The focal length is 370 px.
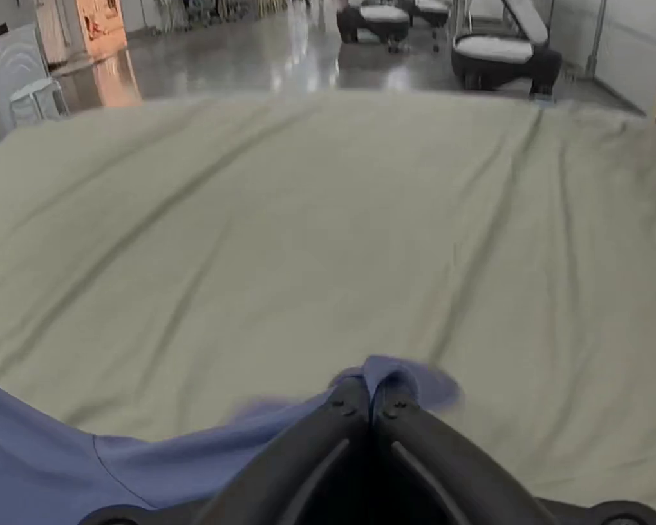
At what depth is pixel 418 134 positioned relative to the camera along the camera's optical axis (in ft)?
1.879

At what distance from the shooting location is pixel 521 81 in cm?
188.6

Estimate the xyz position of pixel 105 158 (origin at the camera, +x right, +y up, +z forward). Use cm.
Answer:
(-43.3, 18.6, 60.6)

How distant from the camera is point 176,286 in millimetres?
356

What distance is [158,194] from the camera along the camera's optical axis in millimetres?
489

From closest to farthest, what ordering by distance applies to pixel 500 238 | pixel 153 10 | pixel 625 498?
pixel 625 498 → pixel 500 238 → pixel 153 10

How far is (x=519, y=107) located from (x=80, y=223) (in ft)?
2.768

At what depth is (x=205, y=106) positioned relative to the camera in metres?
0.752

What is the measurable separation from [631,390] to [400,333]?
0.689 ft

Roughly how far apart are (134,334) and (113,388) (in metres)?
0.057

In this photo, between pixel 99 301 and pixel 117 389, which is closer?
pixel 117 389

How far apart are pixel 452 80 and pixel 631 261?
2.407 meters

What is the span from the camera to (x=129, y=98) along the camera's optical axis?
2827mm

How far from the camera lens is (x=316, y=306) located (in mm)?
327

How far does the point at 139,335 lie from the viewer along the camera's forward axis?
31.4 cm

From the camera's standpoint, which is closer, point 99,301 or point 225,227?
point 99,301

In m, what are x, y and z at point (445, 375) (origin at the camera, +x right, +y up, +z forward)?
(0.089, -0.089, 0.265)

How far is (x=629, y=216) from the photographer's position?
37.7cm

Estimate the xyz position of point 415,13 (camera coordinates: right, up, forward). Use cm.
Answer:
(101.8, 305.8, 371.6)

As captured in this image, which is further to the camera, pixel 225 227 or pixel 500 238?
pixel 225 227

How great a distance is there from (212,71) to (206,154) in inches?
121.98

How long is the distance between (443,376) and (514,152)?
0.416 meters

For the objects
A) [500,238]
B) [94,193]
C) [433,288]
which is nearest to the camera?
[433,288]
